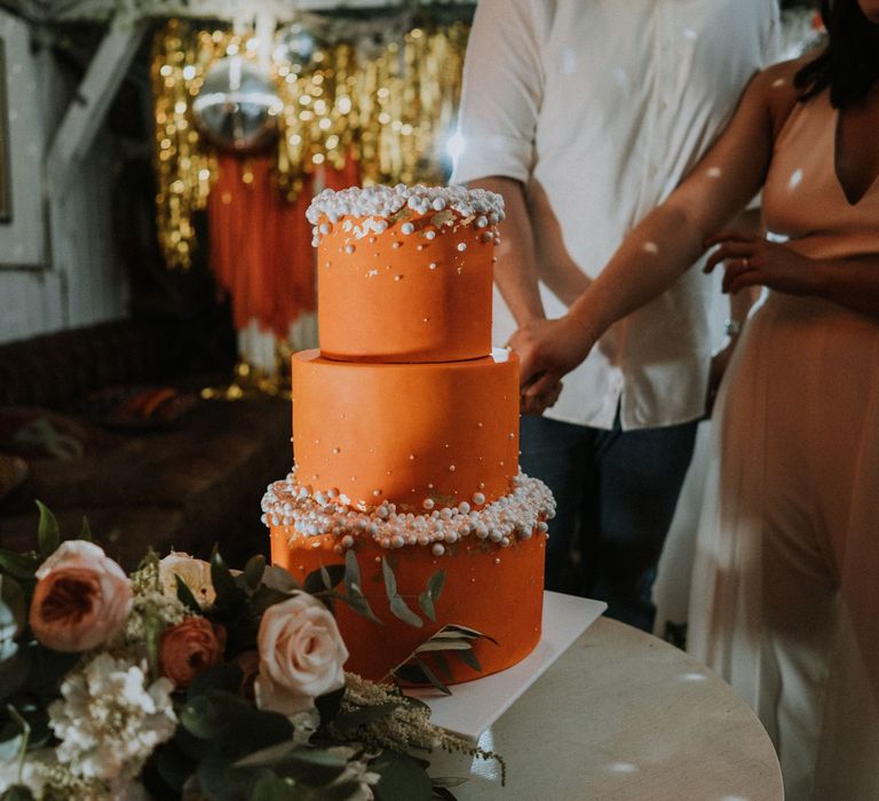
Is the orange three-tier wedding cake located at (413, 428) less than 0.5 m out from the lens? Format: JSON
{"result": false}
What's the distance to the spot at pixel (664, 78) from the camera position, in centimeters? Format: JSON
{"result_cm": 169.9}
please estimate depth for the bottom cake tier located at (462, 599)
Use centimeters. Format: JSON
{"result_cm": 125.9}
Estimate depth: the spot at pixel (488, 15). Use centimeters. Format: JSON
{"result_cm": 170.0}
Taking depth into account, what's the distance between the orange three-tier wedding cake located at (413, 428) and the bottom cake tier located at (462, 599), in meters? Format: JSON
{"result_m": 0.169}
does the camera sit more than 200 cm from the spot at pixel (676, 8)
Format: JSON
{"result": false}
